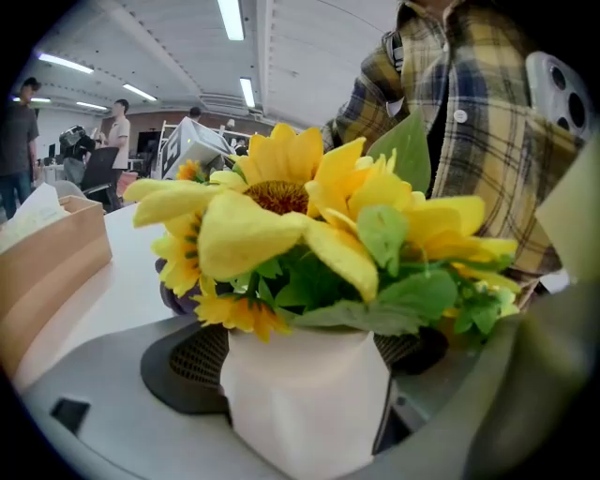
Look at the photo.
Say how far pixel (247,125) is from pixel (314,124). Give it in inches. 79.1 inches
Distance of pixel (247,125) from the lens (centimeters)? 343.5 centimeters
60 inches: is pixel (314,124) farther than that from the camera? Yes
